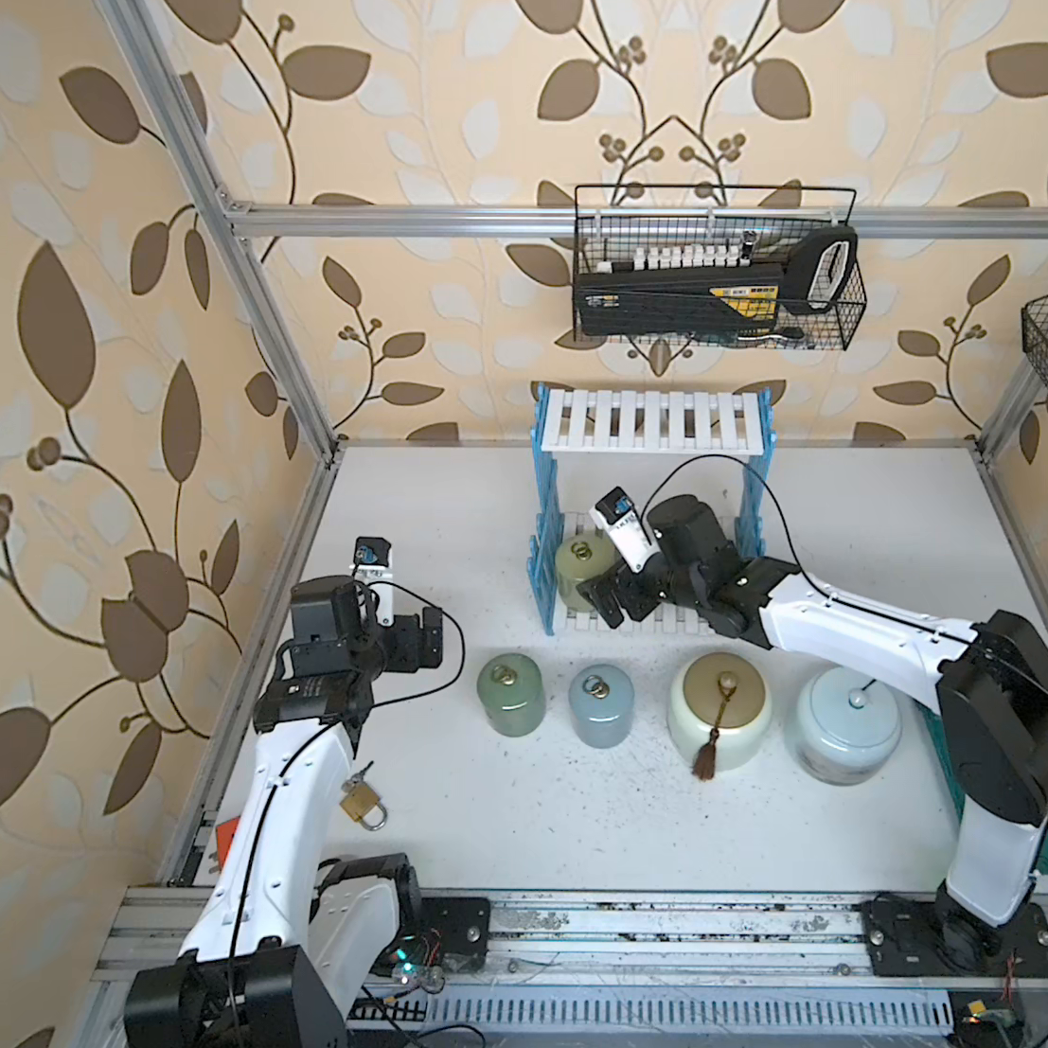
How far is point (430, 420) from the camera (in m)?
1.234
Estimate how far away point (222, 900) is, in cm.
43.5
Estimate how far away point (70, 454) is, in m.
0.701
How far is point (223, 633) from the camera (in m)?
0.979
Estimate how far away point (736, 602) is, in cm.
65.2
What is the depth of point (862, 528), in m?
1.105
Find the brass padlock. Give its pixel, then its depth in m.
(364, 796), 0.851 m
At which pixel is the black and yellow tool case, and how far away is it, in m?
(816, 278), 0.884 m
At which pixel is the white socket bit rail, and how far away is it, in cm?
(646, 259), 84.5 cm
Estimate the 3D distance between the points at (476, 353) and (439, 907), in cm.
77.4
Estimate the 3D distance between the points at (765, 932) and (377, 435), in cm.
97.8
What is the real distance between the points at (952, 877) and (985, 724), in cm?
26.0
